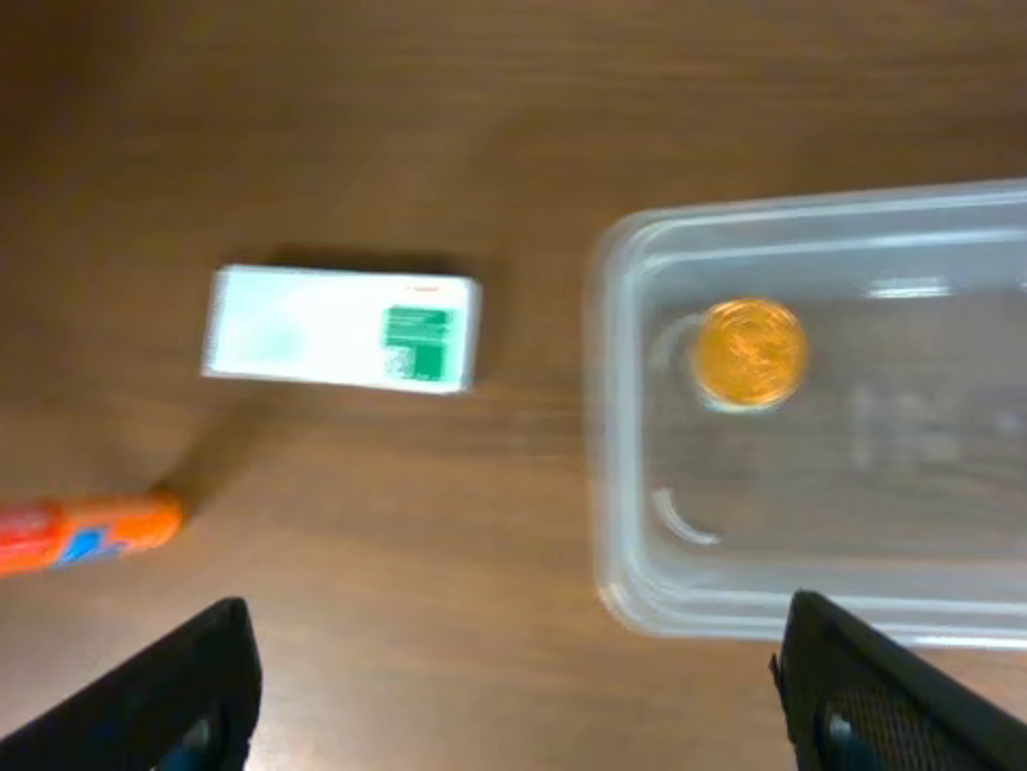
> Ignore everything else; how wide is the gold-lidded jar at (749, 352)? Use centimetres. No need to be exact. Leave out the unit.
4
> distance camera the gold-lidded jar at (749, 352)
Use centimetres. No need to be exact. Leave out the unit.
26
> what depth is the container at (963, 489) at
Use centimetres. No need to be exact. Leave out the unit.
29
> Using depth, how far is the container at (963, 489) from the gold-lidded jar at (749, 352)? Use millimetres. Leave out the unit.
118
